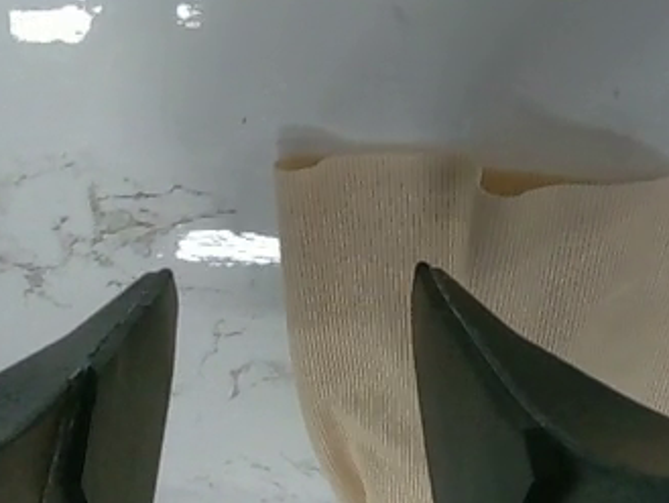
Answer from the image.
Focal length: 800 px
Of the surface at <45, 471> and the surface at <281, 465>, the camera is farther from the surface at <281, 465>.
In terms of distance to the camera, between the surface at <210, 387> and the surface at <66, 184> the larger belongs to the surface at <210, 387>.
Judging by eye, the surface at <230, 147> is 15.6 cm from the camera.
The distance between the lens and the surface at <110, 483> is 10.2 cm.
In camera coordinates, the surface at <367, 294> has a depth of 18.0 cm.
